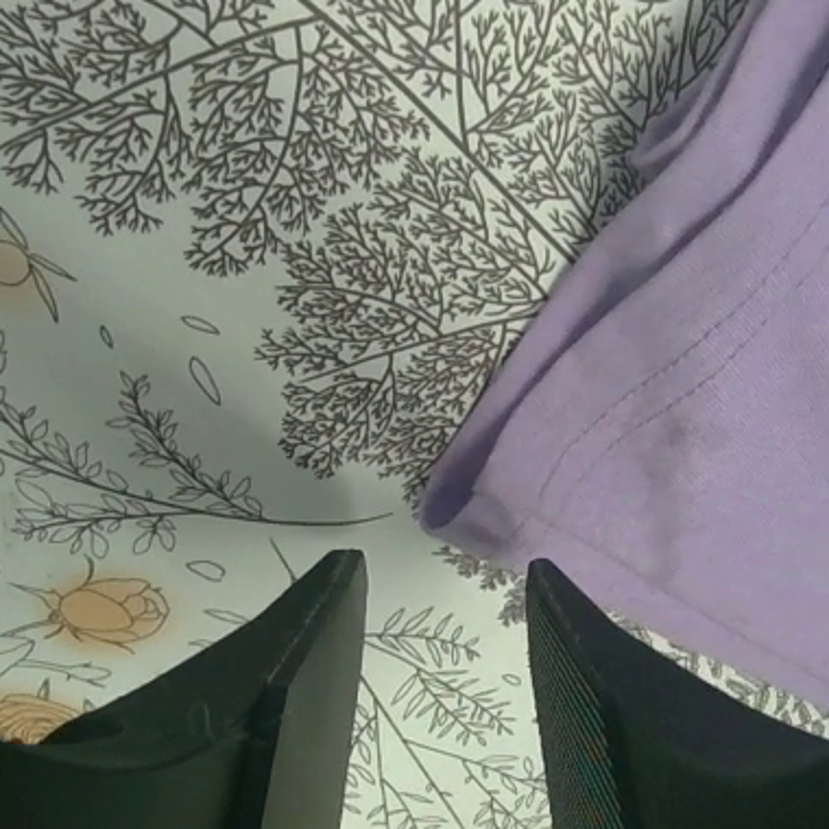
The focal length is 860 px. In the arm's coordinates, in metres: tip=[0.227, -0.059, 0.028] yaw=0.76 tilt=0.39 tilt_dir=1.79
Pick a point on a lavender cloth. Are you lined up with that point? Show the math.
Lavender cloth: pixel (827, 415)
Where the gripper would land: (422, 530)
Offset right in the image: about 0.077 m
Offset up in the image: about 0.020 m
Image right, in the arm's axes = (cos(yaw), sin(yaw)) = (cos(0.76), sin(0.76)) = (0.725, 0.689)
Image up, in the arm's axes = (-sin(yaw), cos(yaw)) = (-0.689, 0.725)
Move = offset right * image right + offset up * image up = 0.077 * (0.725, 0.689) + 0.020 * (-0.689, 0.725) = (0.042, 0.068) m
Goal = tip + move = (0.227, -0.059) + (0.042, 0.068) = (0.269, 0.009) m
Length of the move = sqrt(0.042^2 + 0.068^2) = 0.080 m
Lined up (within 0.02 m)? 0.080 >= 0.02, so no
